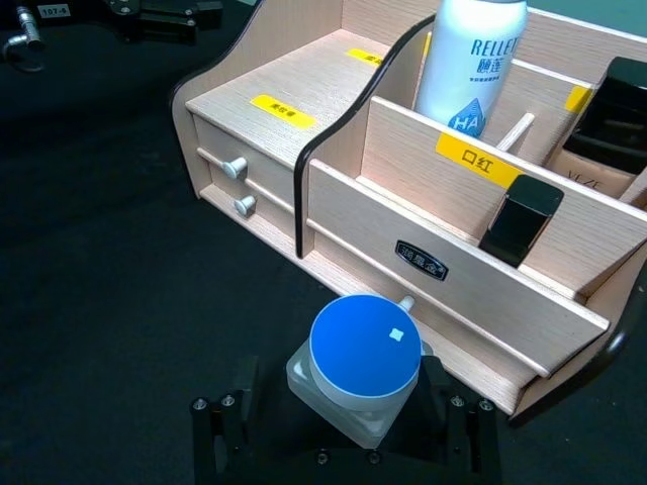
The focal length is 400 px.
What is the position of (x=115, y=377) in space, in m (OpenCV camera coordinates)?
(-0.119, 0.078, 0.230)

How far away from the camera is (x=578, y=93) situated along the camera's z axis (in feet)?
0.709

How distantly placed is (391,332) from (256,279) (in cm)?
11.6

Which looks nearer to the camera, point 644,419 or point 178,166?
point 644,419

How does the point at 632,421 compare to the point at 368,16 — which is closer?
the point at 632,421

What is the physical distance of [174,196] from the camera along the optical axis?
325 mm

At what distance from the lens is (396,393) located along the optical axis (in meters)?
0.175

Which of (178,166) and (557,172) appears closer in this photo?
(557,172)

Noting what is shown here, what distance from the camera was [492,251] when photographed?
180 mm

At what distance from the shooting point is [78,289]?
0.874 ft

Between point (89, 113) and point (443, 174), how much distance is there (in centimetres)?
35.9

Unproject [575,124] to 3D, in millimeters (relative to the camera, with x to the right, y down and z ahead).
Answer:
(127, -59, 197)

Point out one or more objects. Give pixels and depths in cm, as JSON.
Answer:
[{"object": "watermelon frost", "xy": [361, 363], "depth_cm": 18.2}, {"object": "tiered storage box", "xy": [304, 92], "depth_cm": 28.1}, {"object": "facial cleanser", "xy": [469, 67], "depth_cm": 19.9}]

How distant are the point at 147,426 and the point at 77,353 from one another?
6.7 centimetres

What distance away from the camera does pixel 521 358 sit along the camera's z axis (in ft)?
0.648

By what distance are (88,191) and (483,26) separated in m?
0.310

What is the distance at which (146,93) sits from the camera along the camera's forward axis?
1.397ft

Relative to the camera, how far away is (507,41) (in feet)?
0.625
